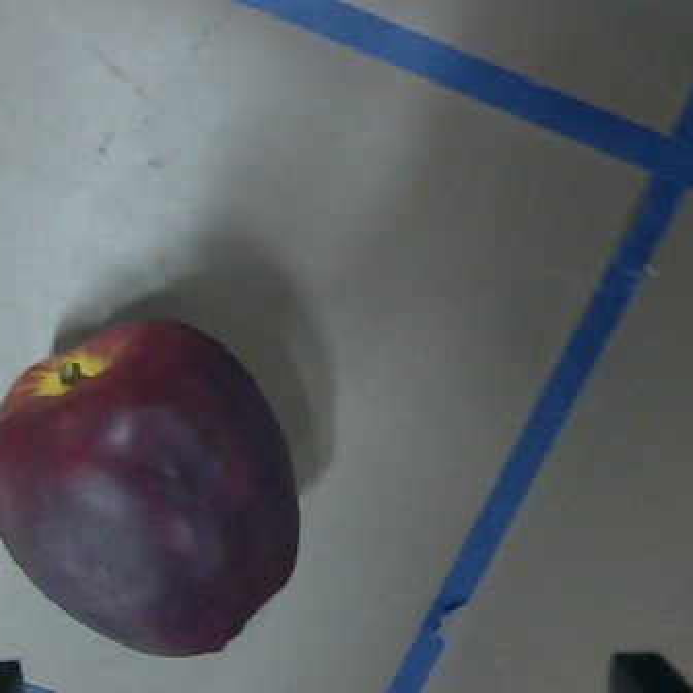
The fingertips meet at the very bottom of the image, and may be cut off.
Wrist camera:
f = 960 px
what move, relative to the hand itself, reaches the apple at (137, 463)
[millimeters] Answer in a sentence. I can touch the apple at (137, 463) with my fingertips by moving 36 mm left, 19 mm up and 68 mm forward.
